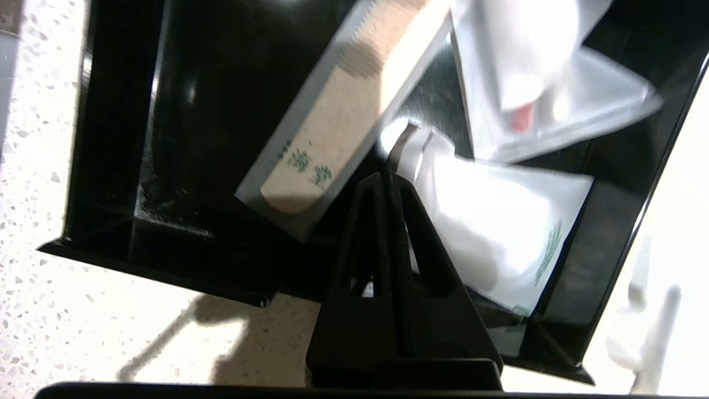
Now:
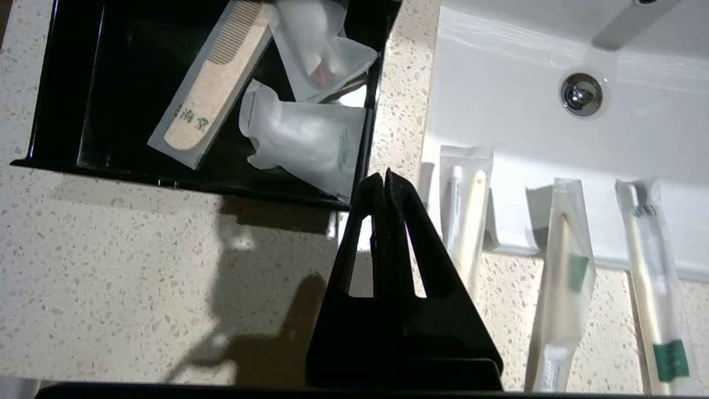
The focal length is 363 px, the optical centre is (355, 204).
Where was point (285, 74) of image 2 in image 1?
[463, 103]
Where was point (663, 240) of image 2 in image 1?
out of view
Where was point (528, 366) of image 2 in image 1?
out of view
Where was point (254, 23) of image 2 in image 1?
[425, 6]
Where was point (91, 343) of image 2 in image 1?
out of view
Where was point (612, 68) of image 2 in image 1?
out of view
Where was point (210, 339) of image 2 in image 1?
out of view
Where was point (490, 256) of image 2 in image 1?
out of view
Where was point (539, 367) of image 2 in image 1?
out of view
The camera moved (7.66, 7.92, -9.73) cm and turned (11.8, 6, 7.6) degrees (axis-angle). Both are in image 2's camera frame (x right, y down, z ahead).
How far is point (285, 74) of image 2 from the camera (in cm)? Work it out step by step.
Match in image 1: (463, 103)
Lens distortion: small
Without the rotation = (463, 103) rotated by (-11.8, -6, -7.6) degrees = (411, 171)
Parallax in x = 411 - 285 = 126 px
Pixels from centre = 411 - 355 = 56 px
Depth = (focal length * move right - pixels from centre * move ahead) / parallax = (363 * 7.66 - 56 * (-9.73)) / 126 = (2780.58 - (-544.88)) / 126 = 3325.46 / 126 = 26.4 cm
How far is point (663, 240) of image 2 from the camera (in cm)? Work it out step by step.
Match in image 1: out of view, so can't triangulate
Depth by eye ~ 29.5 cm
